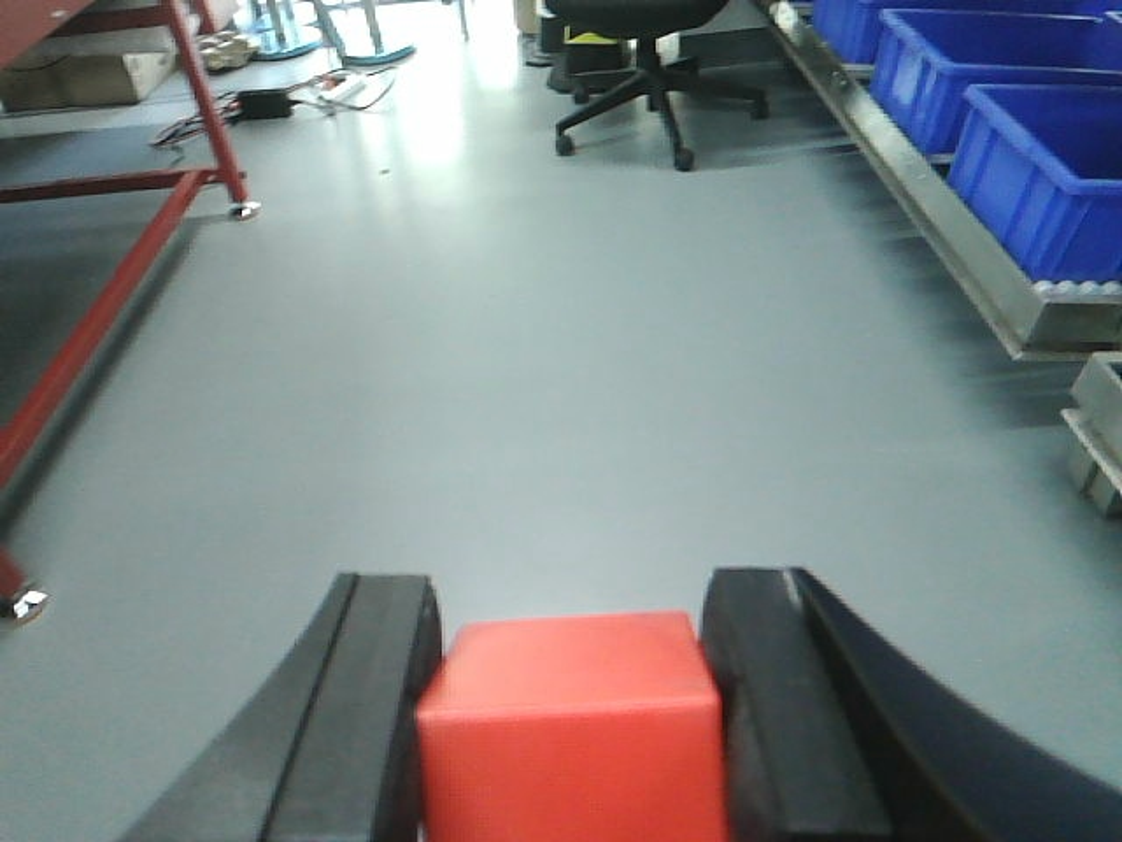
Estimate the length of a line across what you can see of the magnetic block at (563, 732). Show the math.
Real span ~ 3.5 cm
Edges: (419, 740), (720, 724)
Span in pixels = sqrt((720 - 419)**2 + (740 - 724)**2) = 301 px
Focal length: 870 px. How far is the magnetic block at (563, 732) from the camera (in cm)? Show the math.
Depth = focal length * real span / span in pixels = 870 * 3.5 / 301 = 10.1 cm
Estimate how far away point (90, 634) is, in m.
1.379
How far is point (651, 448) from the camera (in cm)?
156.5
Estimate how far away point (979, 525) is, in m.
1.362
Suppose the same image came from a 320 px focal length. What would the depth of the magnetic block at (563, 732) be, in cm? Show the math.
Depth = focal length * real span / span in pixels = 320 * 3.5 / 301 = 3.7 cm
